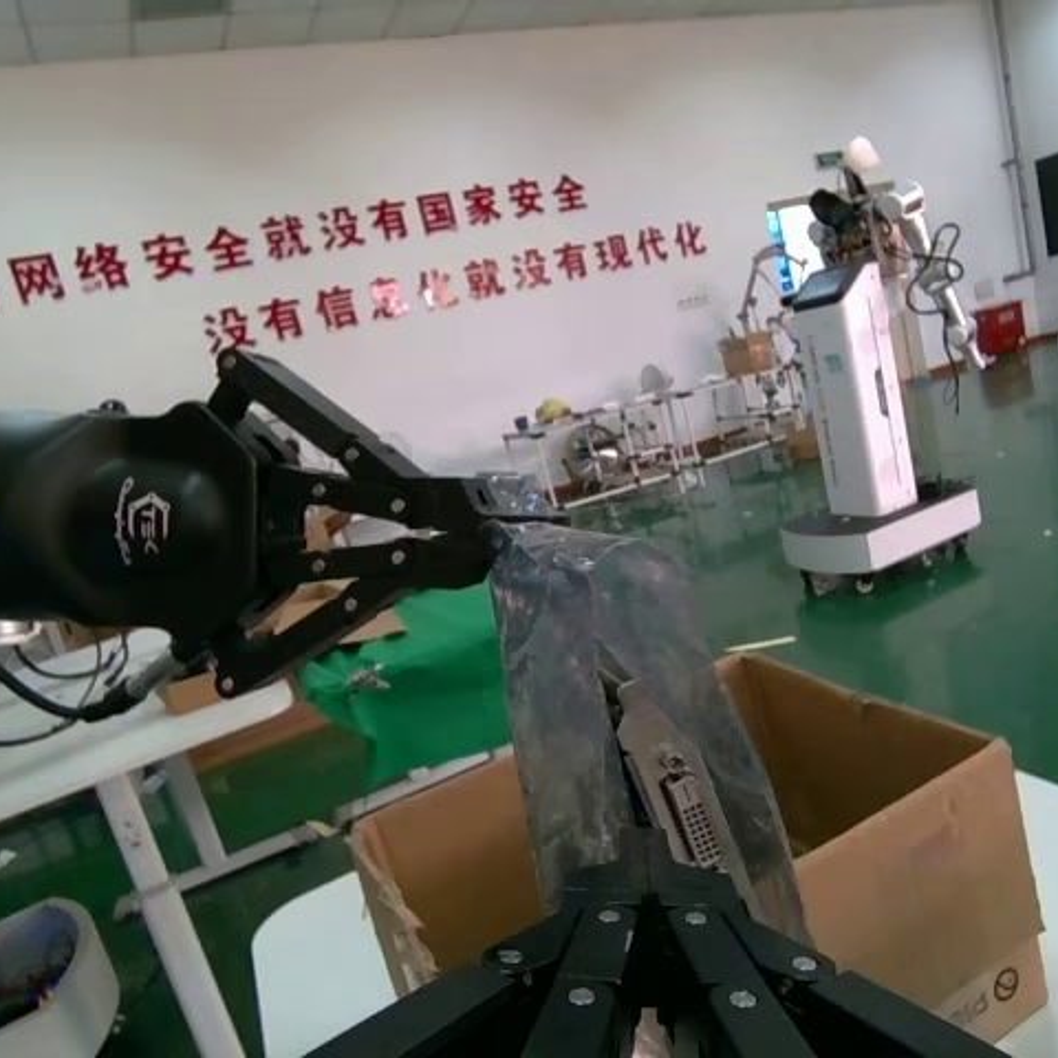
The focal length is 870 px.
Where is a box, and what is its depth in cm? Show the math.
Pixel: (748, 353)
Opposite edges: (723, 359), (775, 348)
Span in the image = √((775 - 723)² + (359 - 348)²) = 53 px
True span ≈ 34.8 cm
Distance = focal length · true span / span in the image = 870 · 34.8 / 53 = 571.2 cm
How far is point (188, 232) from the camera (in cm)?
522.9
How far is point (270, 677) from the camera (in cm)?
28.6
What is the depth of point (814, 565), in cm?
329.2
